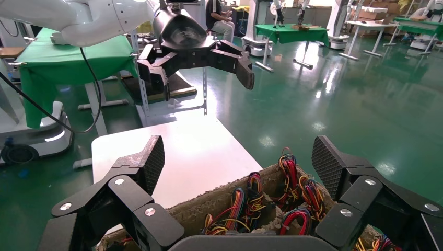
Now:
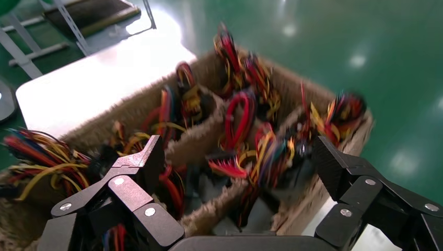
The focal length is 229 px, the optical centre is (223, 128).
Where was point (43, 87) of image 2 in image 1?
[113, 143]
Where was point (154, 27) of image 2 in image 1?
[205, 108]
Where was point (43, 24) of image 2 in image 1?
[113, 81]
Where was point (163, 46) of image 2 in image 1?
[217, 132]
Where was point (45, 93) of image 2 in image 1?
[113, 149]
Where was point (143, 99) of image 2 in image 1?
[221, 194]
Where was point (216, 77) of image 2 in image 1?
[274, 185]
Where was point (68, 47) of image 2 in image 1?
[127, 103]
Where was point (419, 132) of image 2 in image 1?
out of view
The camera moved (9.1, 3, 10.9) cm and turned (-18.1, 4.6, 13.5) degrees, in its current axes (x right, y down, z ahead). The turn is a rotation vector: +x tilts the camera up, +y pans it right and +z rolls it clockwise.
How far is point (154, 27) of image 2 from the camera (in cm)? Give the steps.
Same point in image 1: (205, 108)
Lens distortion: small
Without the rotation = (205, 108) rotated by (18.1, -4.6, -13.5) degrees = (171, 38)
Shift in x = 171 - 154 = 17 px
Pixels from centre = 171 - 223 = -52 px
Depth = (focal length × move right - pixels from centre × move ahead) / shift = (229 × 9.1 - (-52) × 10.9) / 17 = (2083.9 - (-566.8)) / 17 = 2650.7 / 17 = 155.9 cm
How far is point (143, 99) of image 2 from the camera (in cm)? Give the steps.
Same point in image 1: (221, 194)
Lens distortion: small
Without the rotation = (221, 194) rotated by (18.1, -4.6, -13.5) degrees = (210, 121)
Shift in x = 210 - 143 = 67 px
Pixels from centre = 210 - 223 = -13 px
Depth = (focal length × move right - pixels from centre × move ahead) / shift = (229 × 9.1 - (-13) × 10.9) / 67 = (2083.9 - (-141.7)) / 67 = 2225.6 / 67 = 33.2 cm
